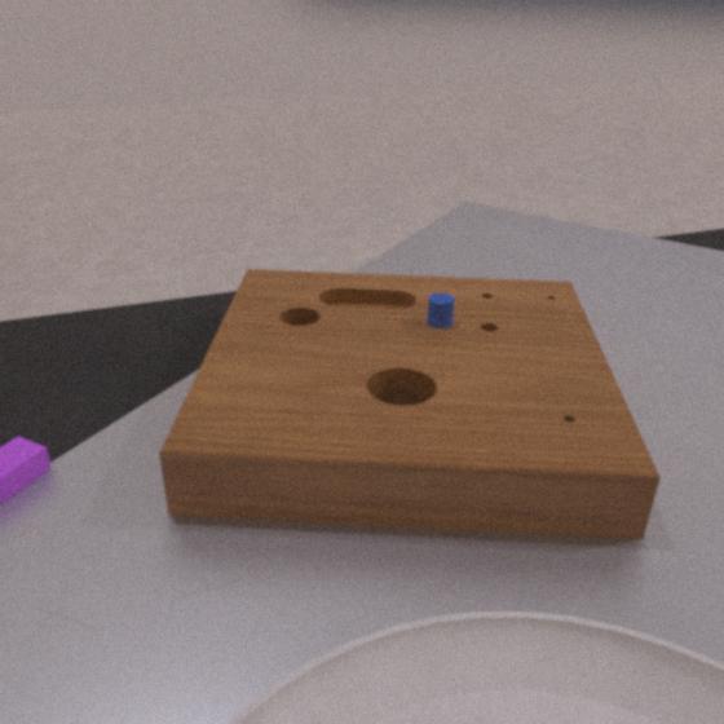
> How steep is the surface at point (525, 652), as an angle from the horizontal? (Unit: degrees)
30
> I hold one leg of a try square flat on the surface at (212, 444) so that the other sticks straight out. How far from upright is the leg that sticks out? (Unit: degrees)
0
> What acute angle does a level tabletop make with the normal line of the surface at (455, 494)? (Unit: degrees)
0
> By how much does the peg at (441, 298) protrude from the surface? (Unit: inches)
0.5
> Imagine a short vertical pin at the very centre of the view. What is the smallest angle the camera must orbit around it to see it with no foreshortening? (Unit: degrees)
30
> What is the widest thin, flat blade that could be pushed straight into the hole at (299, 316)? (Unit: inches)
0.8
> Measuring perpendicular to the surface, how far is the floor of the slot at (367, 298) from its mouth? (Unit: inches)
0.4
